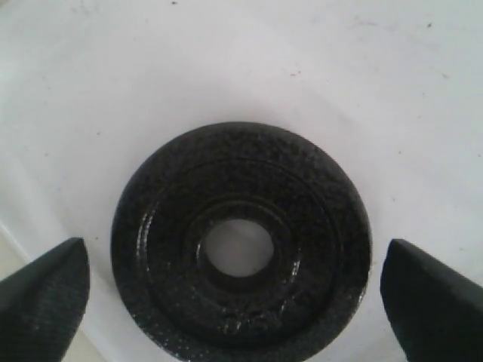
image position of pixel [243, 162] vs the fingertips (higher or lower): higher
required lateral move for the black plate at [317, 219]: right
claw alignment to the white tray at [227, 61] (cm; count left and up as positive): (0.4, 6.0)
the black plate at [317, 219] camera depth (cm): 12.8
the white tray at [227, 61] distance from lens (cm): 13.6
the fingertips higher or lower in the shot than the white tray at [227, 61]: lower
